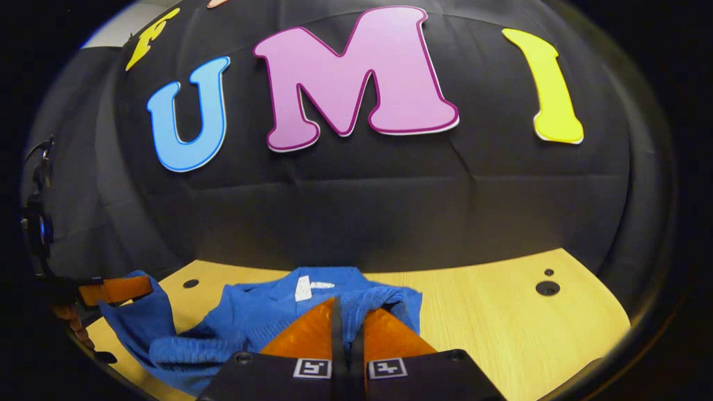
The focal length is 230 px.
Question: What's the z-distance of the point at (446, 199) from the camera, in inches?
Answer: Approximately 14.9 in.

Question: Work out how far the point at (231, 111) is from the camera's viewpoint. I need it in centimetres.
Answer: Approximately 37.1 cm.

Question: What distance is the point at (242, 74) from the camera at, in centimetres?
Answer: Approximately 34.1 cm.

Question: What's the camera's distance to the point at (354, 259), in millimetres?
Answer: Approximately 469 mm.

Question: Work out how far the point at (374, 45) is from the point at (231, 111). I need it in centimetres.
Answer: Approximately 31.4 cm.

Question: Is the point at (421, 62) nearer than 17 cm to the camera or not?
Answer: No.

